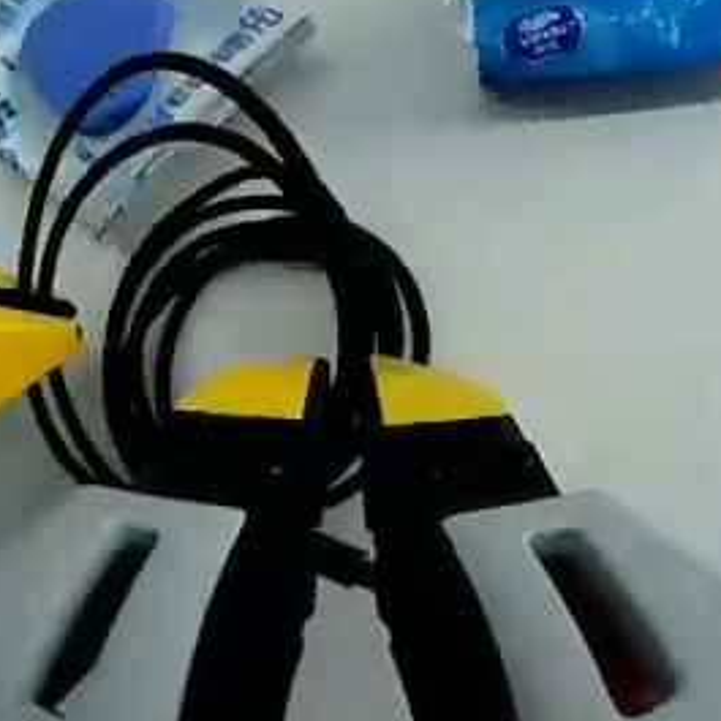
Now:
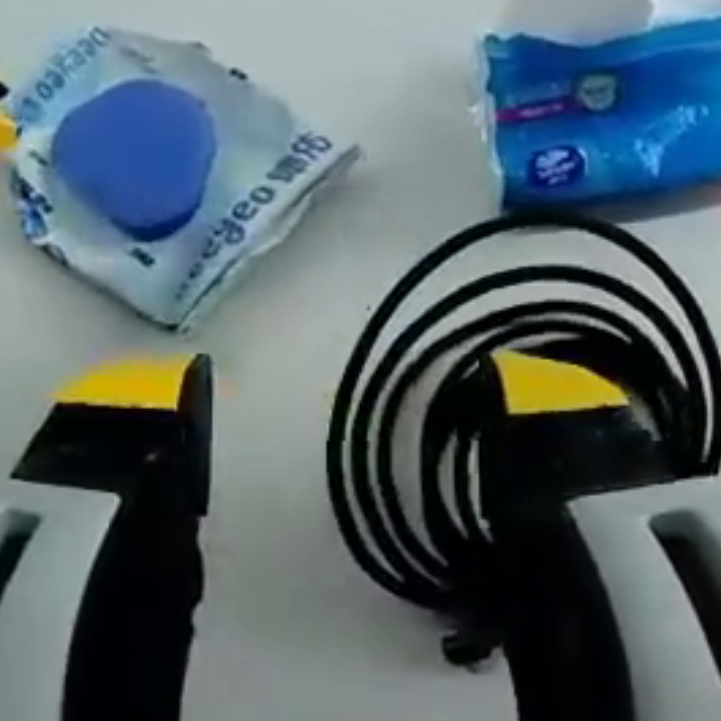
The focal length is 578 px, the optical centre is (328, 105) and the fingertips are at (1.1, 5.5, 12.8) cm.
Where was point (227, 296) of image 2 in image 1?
[153, 193]
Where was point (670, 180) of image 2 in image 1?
[695, 56]
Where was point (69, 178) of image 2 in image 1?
[31, 79]
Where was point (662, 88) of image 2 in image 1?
out of view
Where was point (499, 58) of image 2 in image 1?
out of view
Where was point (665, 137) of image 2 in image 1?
[688, 2]
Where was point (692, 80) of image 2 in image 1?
out of view
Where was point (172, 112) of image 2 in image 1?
[134, 1]
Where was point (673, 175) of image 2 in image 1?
[698, 49]
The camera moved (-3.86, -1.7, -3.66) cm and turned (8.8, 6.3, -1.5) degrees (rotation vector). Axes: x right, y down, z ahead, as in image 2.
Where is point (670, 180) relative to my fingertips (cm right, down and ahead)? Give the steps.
Match in image 1: (695, 56)
Lens distortion: too large to triangulate
Depth ≈ 18.7 cm
Right of the camera ≈ 12.7 cm
Down from the camera ≈ 2.8 cm
From the fingertips = (right, down, depth) − fingertips = (12.7, 2.8, 18.7) − (1.1, 5.5, 12.8) = (11.6, -2.7, 5.9) cm
Would closing now pinch that exact spot? no
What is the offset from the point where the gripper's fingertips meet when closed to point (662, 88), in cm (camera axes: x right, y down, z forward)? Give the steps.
Match in image 1: out of view, so can't triangulate
Depth ≈ 19.9 cm
Right of the camera ≈ 13.0 cm
Down from the camera ≈ -0.7 cm
From the fingertips = (right, down, depth) − fingertips = (13.0, -0.7, 19.9) − (1.1, 5.5, 12.8) = (11.9, -6.2, 7.1) cm
Would closing now pinch that exact spot? no
